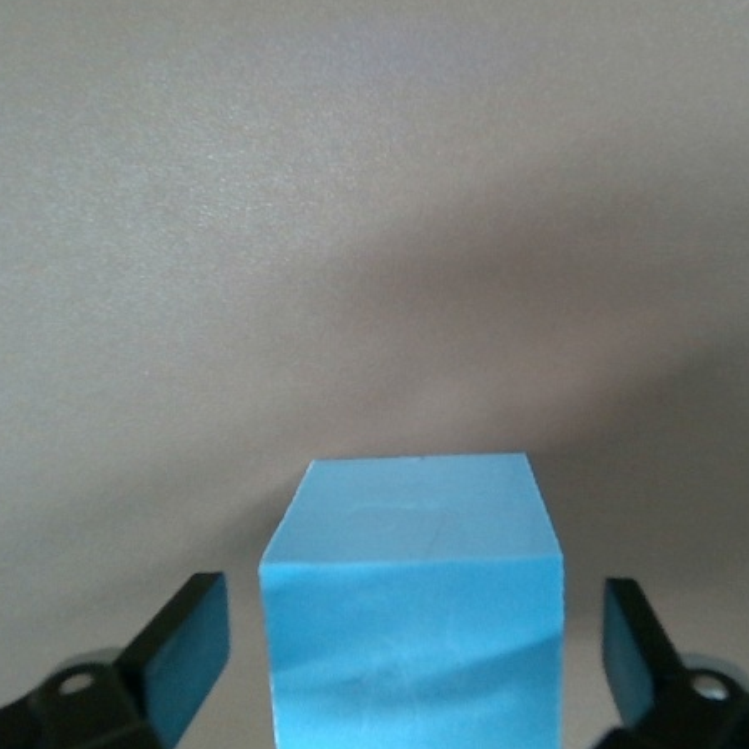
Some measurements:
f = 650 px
**Question:** Seen from my wrist camera, is the blue block above or below my line, and how far? Roughly is fine.
**Answer:** 2 cm up.

